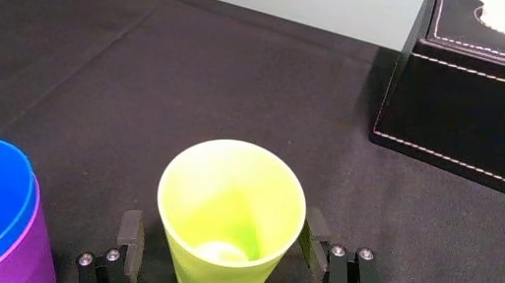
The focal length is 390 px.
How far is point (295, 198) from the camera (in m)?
0.171
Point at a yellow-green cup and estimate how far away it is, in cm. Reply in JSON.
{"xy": [230, 200], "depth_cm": 20.7}
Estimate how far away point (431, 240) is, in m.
0.244
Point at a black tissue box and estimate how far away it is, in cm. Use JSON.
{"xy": [443, 114], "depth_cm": 26.1}
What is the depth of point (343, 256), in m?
0.149
